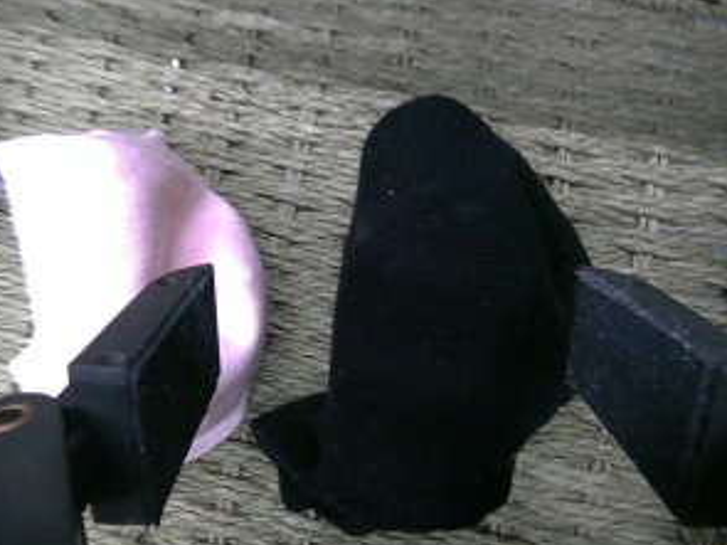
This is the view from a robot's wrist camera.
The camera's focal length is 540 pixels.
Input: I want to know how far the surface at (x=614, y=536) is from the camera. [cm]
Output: 15.6 cm.
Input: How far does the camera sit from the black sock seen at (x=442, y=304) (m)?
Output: 0.105 m.
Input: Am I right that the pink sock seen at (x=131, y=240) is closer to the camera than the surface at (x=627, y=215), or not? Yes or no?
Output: Yes.
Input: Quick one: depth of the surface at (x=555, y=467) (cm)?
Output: 15.8 cm.
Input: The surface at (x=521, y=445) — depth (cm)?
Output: 11.0 cm.
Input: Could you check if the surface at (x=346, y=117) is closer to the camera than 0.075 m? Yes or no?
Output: No.
